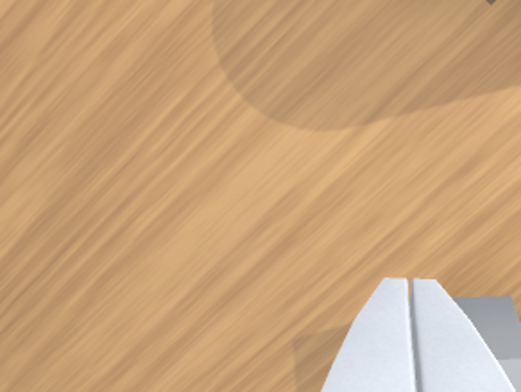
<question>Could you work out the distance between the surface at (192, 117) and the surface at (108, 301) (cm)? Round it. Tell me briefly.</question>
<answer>About 12 cm, straight-line.</answer>
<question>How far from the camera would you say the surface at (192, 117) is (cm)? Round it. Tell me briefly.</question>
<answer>About 43 cm from the camera.</answer>
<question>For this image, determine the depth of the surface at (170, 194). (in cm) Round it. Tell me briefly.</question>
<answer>45 cm from the camera.</answer>
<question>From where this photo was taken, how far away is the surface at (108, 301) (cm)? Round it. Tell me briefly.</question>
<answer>48 cm.</answer>
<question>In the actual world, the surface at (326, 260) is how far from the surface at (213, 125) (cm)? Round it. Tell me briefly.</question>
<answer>Looks like 10 cm.</answer>
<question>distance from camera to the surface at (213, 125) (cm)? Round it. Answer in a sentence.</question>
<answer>I'd say 43 cm.</answer>
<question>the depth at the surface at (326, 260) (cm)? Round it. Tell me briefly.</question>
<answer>Somewhere near 45 cm.</answer>
